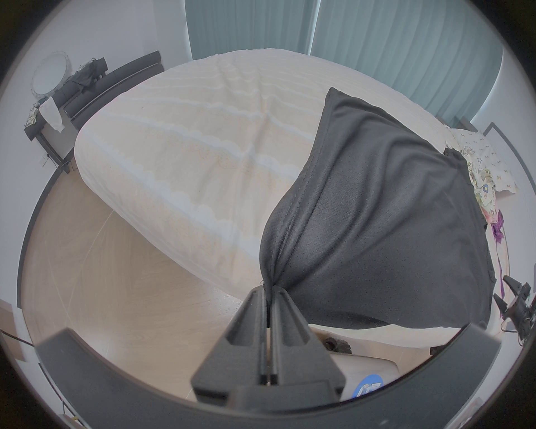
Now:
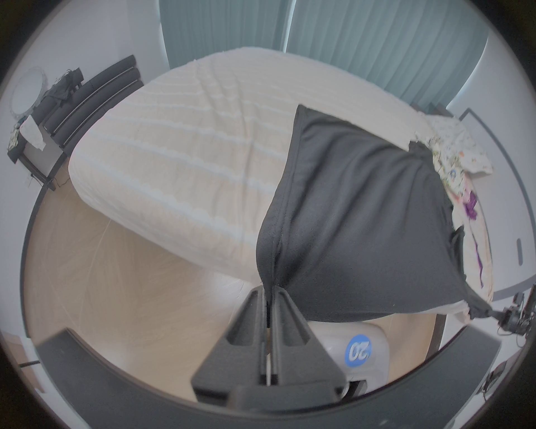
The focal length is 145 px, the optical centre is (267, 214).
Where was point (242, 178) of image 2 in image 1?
[249, 155]
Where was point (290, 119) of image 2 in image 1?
[317, 102]
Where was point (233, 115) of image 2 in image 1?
[249, 93]
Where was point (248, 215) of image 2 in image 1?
[250, 207]
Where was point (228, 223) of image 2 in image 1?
[217, 216]
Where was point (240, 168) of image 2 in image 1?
[249, 143]
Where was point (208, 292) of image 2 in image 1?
[203, 300]
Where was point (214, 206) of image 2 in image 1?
[201, 189]
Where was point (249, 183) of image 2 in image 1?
[259, 161]
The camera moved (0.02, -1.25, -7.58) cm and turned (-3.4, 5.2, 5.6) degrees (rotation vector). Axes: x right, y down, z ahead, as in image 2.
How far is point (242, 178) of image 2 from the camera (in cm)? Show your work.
In image 1: (249, 155)
Lens distortion: small
Corrected for the turn = (249, 155) rotated by (3.4, -5.2, -5.6) degrees = (228, 146)
Shift in y = 146 - 178 = -32 px
Pixels from centre = 146 - 214 = -68 px
Depth = (focal length * move down - pixels from centre * move ahead) / shift = (145 * (-1.25) - (-68) * (-7.58)) / (-32) = (-181.25 - 515.44) / (-32) = -696.69 / (-32) = 21.8 cm
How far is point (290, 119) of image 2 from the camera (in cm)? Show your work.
In image 1: (317, 102)
Lens distortion: too large to triangulate
Depth ≈ 29.3 cm
